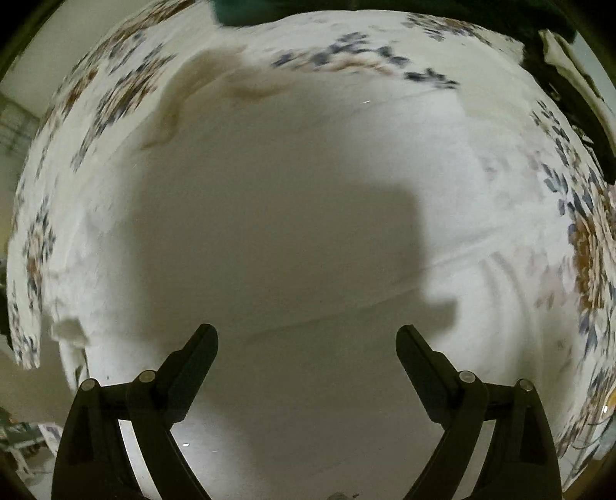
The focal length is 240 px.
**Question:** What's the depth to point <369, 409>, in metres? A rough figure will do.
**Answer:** ~0.12 m

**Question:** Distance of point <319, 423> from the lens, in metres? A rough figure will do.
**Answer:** ~0.12 m

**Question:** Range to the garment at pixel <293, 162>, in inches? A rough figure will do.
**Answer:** ~6 in

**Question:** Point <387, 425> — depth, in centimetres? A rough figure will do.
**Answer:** ~12 cm

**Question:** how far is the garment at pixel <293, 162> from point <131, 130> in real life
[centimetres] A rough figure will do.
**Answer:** ~20 cm

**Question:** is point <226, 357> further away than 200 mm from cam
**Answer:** No

